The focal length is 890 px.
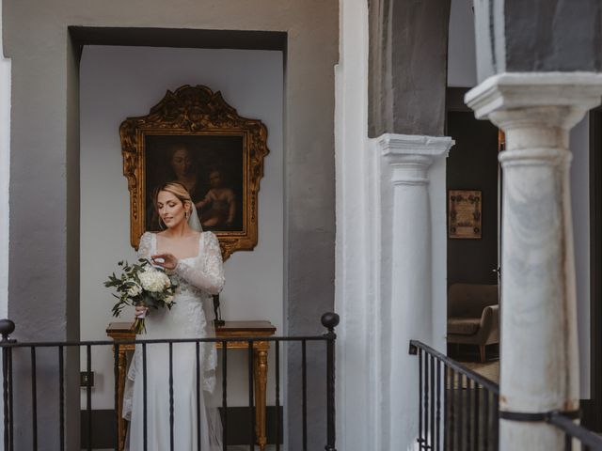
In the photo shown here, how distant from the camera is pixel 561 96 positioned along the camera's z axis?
2.79m

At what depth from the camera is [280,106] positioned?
22.1 ft

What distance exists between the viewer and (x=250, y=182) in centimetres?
668

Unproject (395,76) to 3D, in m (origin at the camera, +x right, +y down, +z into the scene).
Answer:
(0.47, -0.73, 4.39)

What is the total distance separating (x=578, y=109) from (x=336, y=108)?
199 centimetres

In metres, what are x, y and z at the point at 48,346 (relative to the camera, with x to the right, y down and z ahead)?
(-1.20, 0.58, 4.25)

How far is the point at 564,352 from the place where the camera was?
2852mm

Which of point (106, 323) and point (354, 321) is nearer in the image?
point (354, 321)

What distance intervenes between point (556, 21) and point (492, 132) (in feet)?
28.0

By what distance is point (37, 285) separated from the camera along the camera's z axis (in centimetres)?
446

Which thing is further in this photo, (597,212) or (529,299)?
(597,212)

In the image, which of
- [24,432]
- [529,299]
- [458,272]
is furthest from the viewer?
[458,272]

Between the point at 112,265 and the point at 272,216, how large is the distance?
1.24m

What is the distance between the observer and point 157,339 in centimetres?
461

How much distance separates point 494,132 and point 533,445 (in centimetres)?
872

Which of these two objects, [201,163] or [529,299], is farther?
[201,163]

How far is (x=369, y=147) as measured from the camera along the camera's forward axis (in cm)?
461

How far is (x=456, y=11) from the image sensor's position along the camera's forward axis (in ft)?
21.1

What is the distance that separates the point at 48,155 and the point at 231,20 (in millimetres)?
1164

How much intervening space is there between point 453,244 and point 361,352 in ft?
22.0

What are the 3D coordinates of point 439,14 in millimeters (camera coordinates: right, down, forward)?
(692, -1053, 4449)

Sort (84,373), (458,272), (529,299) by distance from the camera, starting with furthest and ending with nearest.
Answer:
(458,272)
(84,373)
(529,299)

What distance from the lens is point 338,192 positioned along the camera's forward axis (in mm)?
4668
